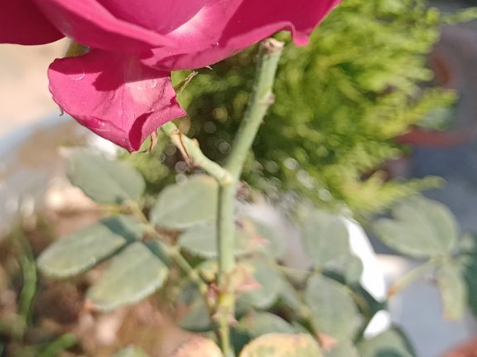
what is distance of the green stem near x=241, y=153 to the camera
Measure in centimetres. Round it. Roughly 28 centimetres from the viewpoint.
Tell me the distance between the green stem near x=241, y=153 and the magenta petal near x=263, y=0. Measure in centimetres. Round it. The distance is about 7 centimetres.
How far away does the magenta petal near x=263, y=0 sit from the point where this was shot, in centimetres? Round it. The magenta petal near x=263, y=0 sits about 21 centimetres away.
